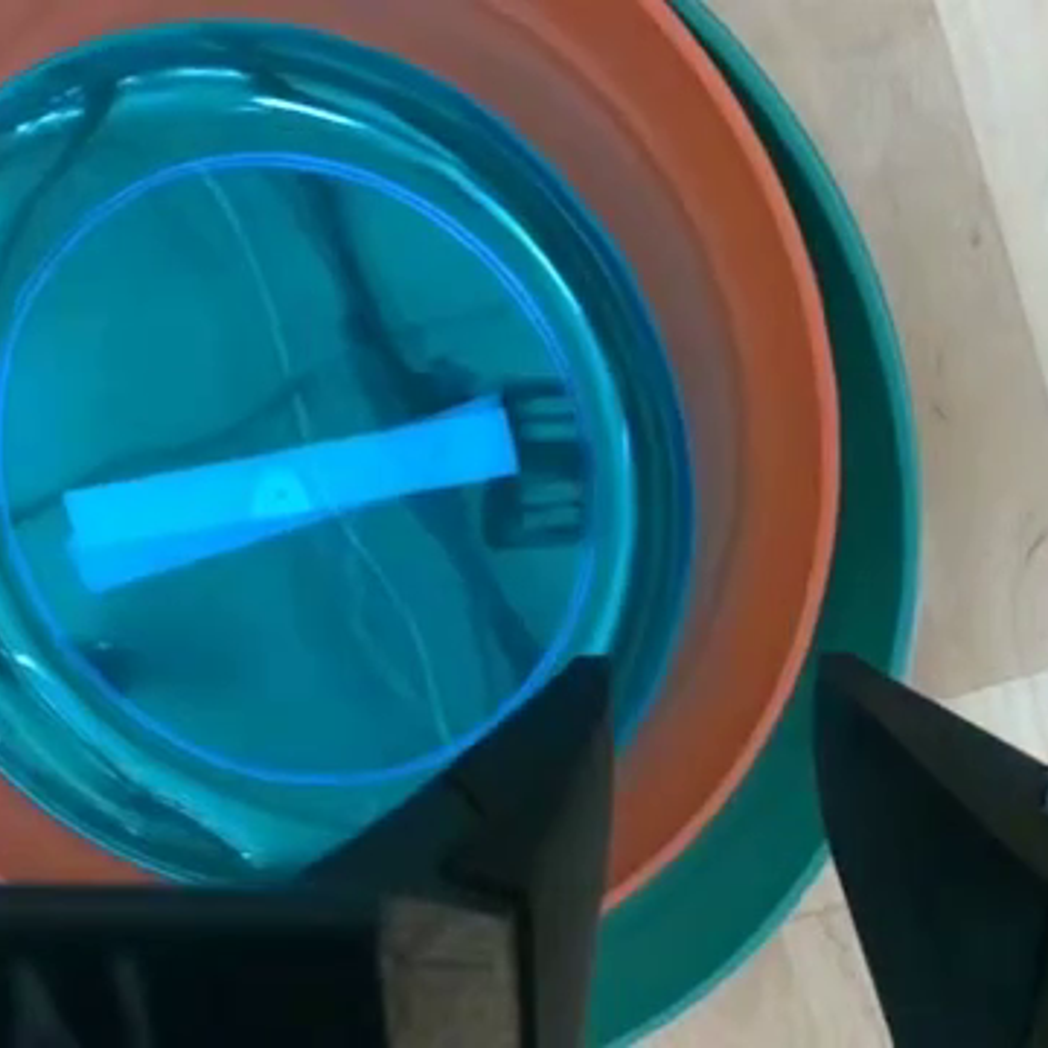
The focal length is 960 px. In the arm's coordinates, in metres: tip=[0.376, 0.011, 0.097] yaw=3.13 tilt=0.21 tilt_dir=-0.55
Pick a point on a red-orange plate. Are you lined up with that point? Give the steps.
Red-orange plate: at (746, 411)
Where the gripper would land: (735, 565)
Offset right in the picture ≈ 0.001 m
Offset up in the picture ≈ 0.025 m
Picture right, in the arm's axes = (cos(yaw), sin(yaw)) = (cos(3.13), sin(3.13)) = (-1.000, 0.012)
Picture up, in the arm's axes = (-sin(yaw), cos(yaw)) = (-0.012, -1.000)
Move = offset right · picture right + offset up · picture up = 0.001 · (-1.000, 0.012) + 0.025 · (-0.012, -1.000) = (-0.001, -0.025) m
Goal = tip + move = (0.376, 0.011) + (-0.001, -0.025) = (0.375, -0.014) m
Length of the move = √((-0.001)² + (-0.025)²) = 0.025 m
Lined up (within 0.02 m)? 0.025 ≥ 0.02, so no
